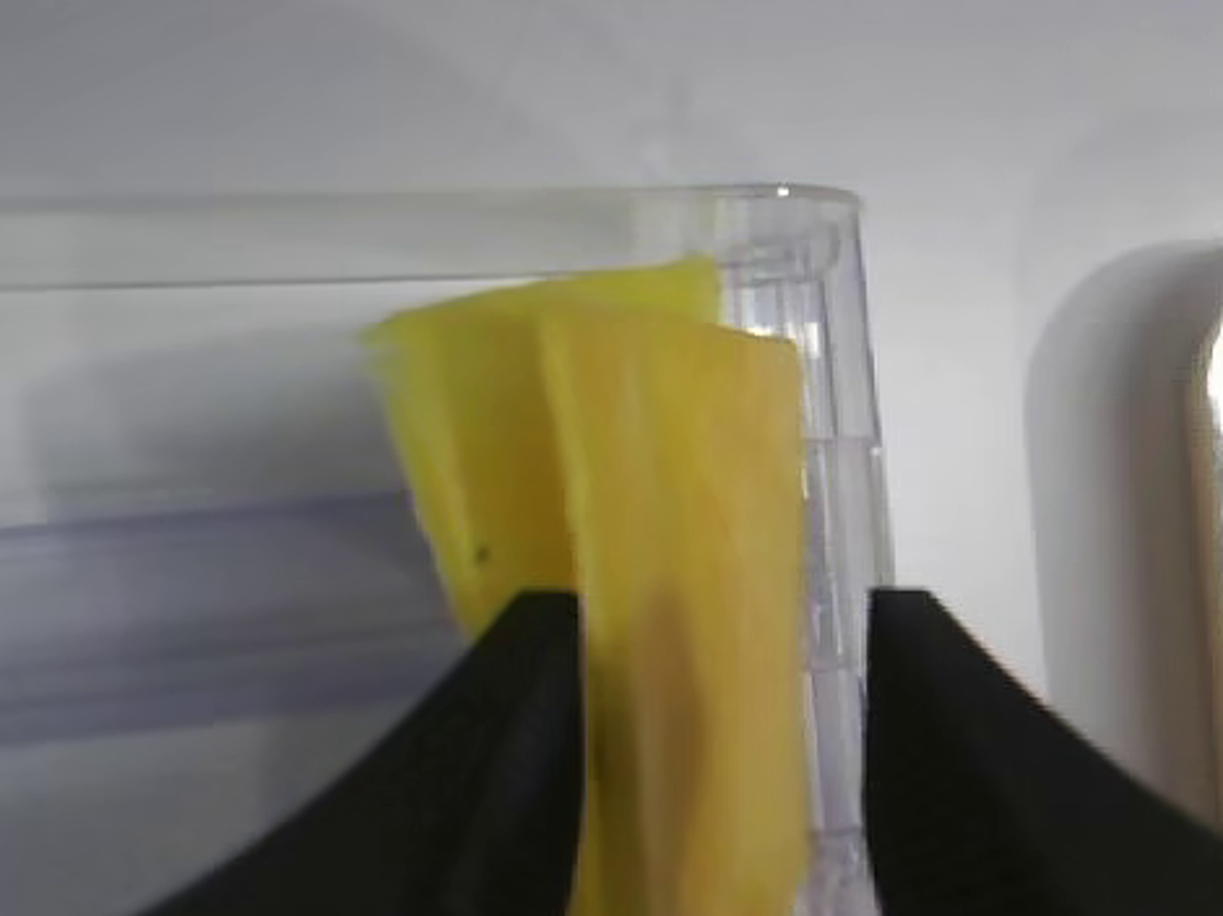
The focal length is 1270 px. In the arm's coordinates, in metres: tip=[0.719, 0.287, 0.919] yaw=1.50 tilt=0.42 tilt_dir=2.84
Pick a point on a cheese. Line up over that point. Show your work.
Cheese: at (638, 607)
Where the gripper would land: (713, 659)
Gap right in the picture ≈ -0.007 m
Gap up in the picture ≈ 0.006 m
Picture right, in the arm's axes = (cos(yaw), sin(yaw)) = (cos(1.50), sin(1.50)) = (0.071, 0.997)
Picture up, in the arm's axes = (-sin(yaw), cos(yaw)) = (-0.997, 0.071)
Move = gap right · picture right + gap up · picture up = -0.007 · (0.071, 0.997) + 0.006 · (-0.997, 0.071) = (-0.006, -0.007) m
New position = tip + move = (0.719, 0.287) + (-0.006, -0.007) = (0.713, 0.280) m
Length of the move = √((-0.006)² + (-0.007)²) = 0.009 m
Lined up before the move (within 0.02 m)? 0.009 < 0.02, so yes
